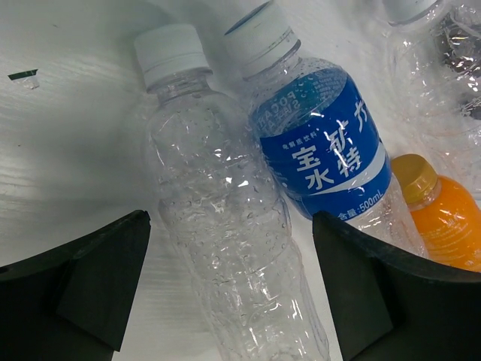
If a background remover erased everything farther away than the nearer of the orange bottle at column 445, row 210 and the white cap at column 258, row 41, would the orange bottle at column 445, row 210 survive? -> No.
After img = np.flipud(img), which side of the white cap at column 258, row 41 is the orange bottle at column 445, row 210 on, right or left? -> Right.
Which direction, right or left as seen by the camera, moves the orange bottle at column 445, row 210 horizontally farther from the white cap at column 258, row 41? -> Right.
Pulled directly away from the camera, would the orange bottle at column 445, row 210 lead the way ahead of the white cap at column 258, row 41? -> Yes.
